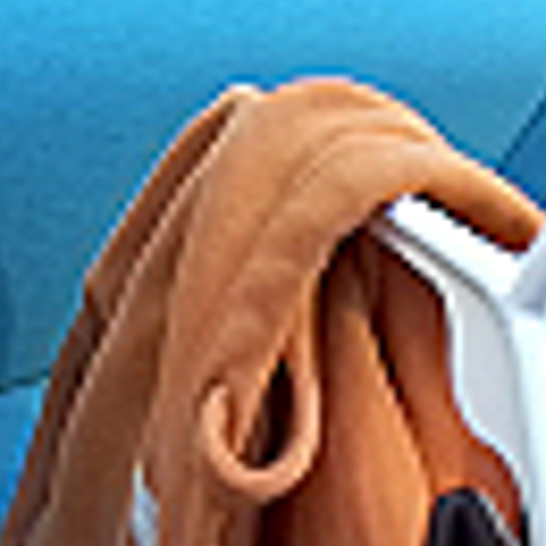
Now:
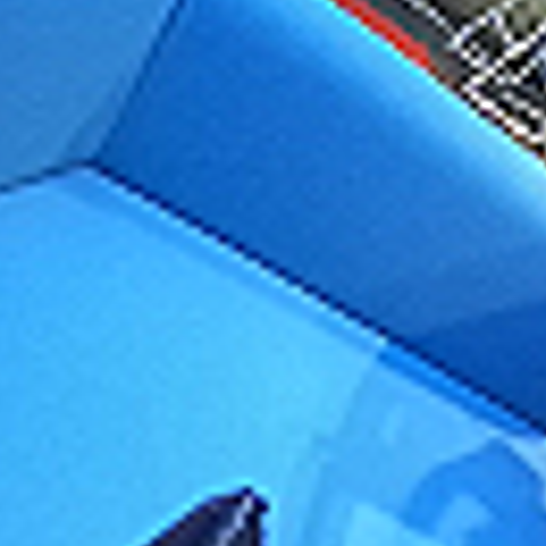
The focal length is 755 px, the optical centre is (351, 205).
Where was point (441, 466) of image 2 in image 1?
out of view
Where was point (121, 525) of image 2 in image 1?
out of view
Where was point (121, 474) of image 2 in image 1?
out of view
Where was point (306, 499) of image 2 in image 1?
out of view
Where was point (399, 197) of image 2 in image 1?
out of view
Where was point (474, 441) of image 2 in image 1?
out of view
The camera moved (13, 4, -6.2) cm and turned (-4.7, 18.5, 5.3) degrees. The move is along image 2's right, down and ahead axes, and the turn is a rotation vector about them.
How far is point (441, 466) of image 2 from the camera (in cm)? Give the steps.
In image 1: out of view, so can't triangulate
Estimated depth ≈ 98.6 cm
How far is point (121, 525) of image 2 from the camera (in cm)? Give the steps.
In image 1: out of view, so can't triangulate
Estimated depth ≈ 66.4 cm
